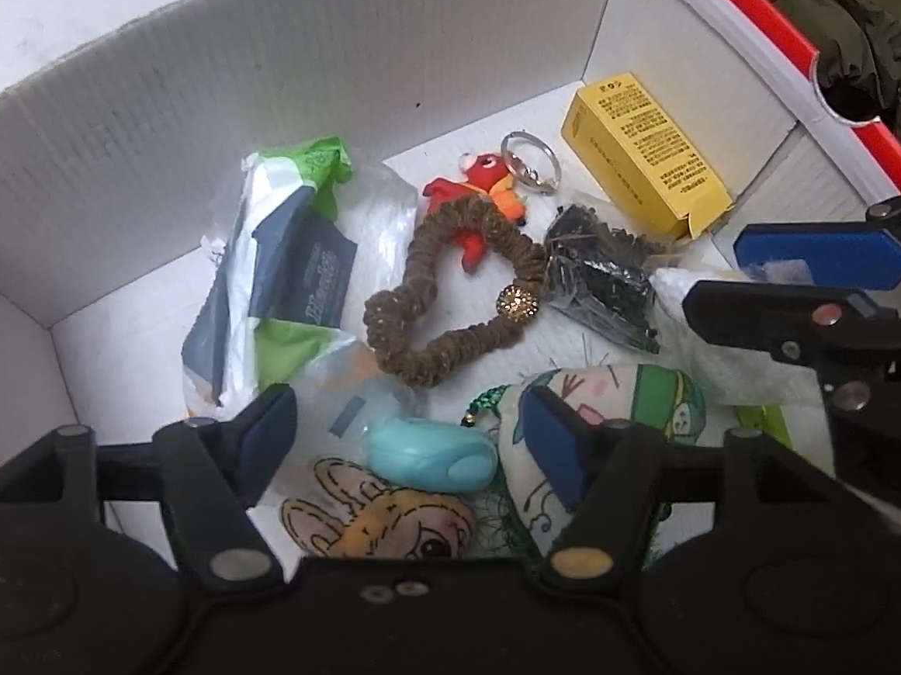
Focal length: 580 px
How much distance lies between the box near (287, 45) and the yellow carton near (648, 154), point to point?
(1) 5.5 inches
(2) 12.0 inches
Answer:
(1) 5.5 inches
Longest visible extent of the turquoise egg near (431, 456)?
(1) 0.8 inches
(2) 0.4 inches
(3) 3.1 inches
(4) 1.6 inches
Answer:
(4) 1.6 inches
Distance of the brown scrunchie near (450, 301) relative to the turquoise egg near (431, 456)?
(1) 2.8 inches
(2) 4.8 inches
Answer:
(1) 2.8 inches
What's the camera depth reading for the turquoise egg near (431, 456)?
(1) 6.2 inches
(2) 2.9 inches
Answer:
(1) 6.2 inches
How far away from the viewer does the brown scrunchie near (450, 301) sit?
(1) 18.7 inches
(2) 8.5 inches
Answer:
(2) 8.5 inches
